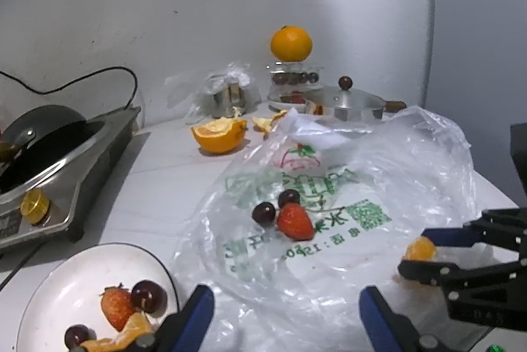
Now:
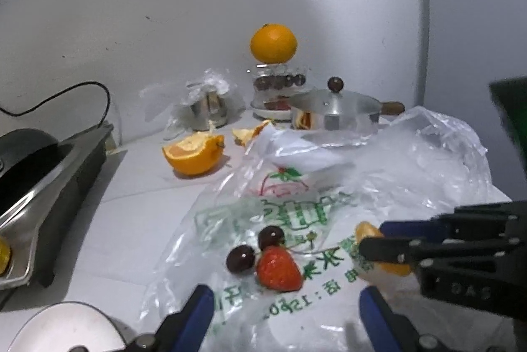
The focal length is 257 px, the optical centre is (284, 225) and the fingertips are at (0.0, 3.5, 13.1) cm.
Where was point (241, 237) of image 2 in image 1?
[264, 198]
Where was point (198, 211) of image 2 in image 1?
[228, 176]
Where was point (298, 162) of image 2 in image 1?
[313, 141]
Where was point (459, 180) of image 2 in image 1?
[445, 168]
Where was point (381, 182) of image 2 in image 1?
[380, 163]
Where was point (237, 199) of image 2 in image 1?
[262, 166]
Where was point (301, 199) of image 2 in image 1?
[313, 174]
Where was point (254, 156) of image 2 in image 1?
[279, 133]
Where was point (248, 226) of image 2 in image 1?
[269, 191]
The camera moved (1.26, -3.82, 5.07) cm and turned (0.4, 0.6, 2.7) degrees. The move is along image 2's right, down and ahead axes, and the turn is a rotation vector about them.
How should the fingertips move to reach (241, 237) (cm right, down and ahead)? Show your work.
In image 1: (264, 198)
Lens distortion: small
Corrected for the turn = (264, 198) rotated by (-0.4, -0.6, -2.7) degrees = (260, 201)
Parallax in y = 201 − 237 = -36 px
Pixels from centre = 201 − 225 = -24 px
Depth = (focal length × move down − pixels from centre × move ahead) ÷ parallax = (257 × (-3.82) − (-24) × 5.07) ÷ (-36) = (-981.74 − (-121.68)) ÷ (-36) = -860.06 ÷ (-36) = 23.9 cm
Right of the camera = (x − centre x) × depth ÷ focal length = (241 − 284) × 23.9 ÷ 257 = -4.0 cm
Down from the camera = (y − centre y) × depth ÷ focal length = (237 − 225) × 23.9 ÷ 257 = 1.1 cm
Offset = (right, down, depth) − fingertips = (-4.0, 1.1, 23.9) − (0.0, 3.5, 13.1) = (-4.0, -2.4, 10.8) cm
Between the fingers? no
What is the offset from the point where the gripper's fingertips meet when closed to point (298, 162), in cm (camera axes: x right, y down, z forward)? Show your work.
In image 1: (313, 141)
Lens distortion: too large to triangulate
Estimated depth ≈ 23.2 cm
Right of the camera = (x − centre x) × depth ÷ focal length = (298 − 284) × 23.2 ÷ 257 = 1.3 cm
Down from the camera = (y − centre y) × depth ÷ focal length = (162 − 225) × 23.2 ÷ 257 = -5.7 cm
Offset = (right, down, depth) − fingertips = (1.3, -5.7, 23.2) − (0.0, 3.5, 13.1) = (1.3, -9.2, 10.1) cm
Between the fingers? no
